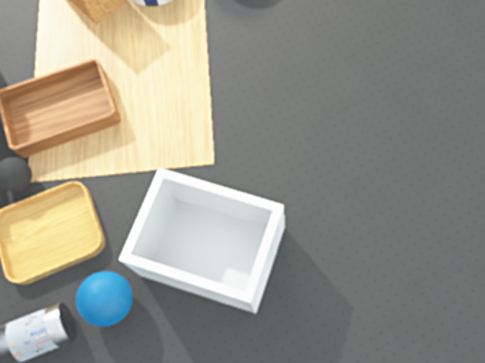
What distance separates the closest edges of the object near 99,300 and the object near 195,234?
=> 1.2 centimetres.
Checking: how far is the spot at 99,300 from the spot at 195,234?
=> 12.6 centimetres.
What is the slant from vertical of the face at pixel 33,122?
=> 90 degrees.
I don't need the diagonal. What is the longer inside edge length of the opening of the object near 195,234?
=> 12.1 centimetres.
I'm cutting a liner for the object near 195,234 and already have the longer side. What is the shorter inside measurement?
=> 8.7 centimetres.
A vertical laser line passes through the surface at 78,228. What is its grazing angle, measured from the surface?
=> 90 degrees.
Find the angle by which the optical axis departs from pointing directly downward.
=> 22 degrees.
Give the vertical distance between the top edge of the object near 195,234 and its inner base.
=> 7.1 centimetres.
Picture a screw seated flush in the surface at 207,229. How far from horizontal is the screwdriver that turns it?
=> 90 degrees.
